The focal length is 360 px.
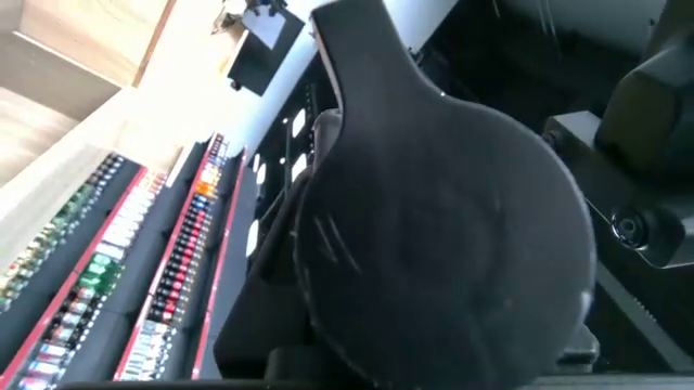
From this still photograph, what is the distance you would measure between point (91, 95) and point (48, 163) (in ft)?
1.30

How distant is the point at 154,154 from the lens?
1.01 m

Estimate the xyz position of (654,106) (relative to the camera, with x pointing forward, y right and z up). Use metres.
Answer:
(0.143, 0.127, 0.036)

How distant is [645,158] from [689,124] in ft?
0.06

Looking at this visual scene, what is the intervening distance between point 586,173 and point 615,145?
0.69 inches

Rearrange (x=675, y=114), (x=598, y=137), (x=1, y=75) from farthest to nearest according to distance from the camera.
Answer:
(x=1, y=75), (x=598, y=137), (x=675, y=114)

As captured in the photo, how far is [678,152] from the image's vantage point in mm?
141

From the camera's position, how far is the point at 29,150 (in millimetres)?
754

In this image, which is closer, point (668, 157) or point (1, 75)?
point (668, 157)

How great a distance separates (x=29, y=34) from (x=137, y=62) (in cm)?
21.7

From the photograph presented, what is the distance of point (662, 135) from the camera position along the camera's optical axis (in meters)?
0.14

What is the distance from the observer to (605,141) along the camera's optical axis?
0.554 ft

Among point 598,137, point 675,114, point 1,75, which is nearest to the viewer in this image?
point 675,114

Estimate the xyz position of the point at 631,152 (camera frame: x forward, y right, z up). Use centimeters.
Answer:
(15.6, 12.8, 1.9)

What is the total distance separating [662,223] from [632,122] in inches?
1.81

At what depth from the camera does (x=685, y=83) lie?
136mm

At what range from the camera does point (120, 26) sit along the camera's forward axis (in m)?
0.82

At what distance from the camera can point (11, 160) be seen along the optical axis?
2.328 feet

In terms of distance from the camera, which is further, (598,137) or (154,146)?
(154,146)

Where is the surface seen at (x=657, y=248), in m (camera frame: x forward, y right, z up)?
(0.140, 0.126, -0.022)

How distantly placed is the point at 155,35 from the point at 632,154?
97.6 centimetres

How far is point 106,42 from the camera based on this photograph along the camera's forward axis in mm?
831
